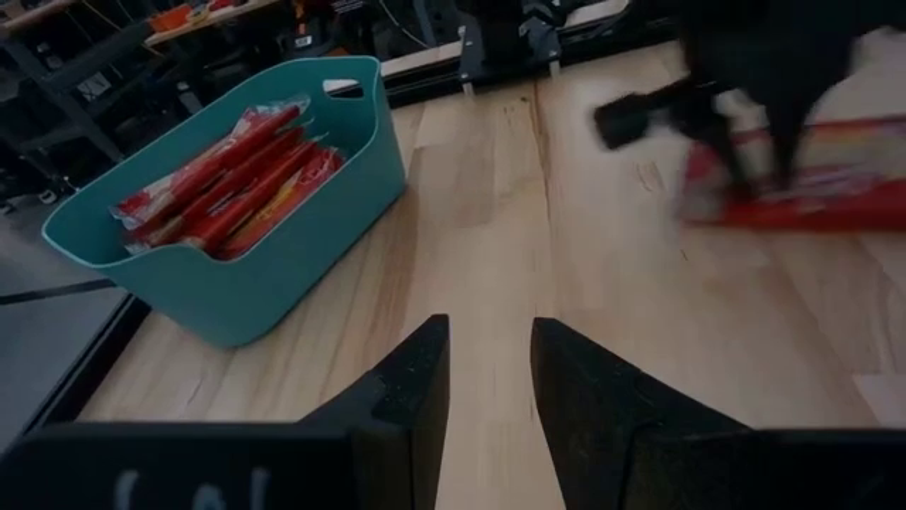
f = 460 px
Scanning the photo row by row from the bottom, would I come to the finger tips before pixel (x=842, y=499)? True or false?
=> False.
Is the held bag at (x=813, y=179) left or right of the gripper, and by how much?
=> Right 235 mm.
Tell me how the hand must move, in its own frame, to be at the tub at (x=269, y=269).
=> Left 152 mm, down 69 mm, forward 224 mm.
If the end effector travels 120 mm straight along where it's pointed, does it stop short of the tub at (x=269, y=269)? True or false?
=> True.
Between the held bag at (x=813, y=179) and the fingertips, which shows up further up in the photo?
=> The held bag at (x=813, y=179).
